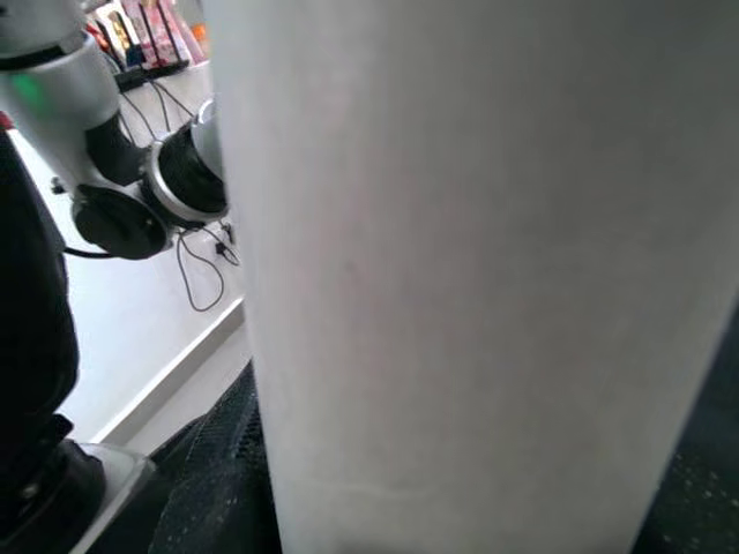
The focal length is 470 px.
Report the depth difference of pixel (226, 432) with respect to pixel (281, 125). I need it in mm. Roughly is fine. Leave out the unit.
21
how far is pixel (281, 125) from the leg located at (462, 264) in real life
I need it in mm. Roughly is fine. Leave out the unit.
23
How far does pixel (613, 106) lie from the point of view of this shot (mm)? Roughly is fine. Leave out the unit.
41
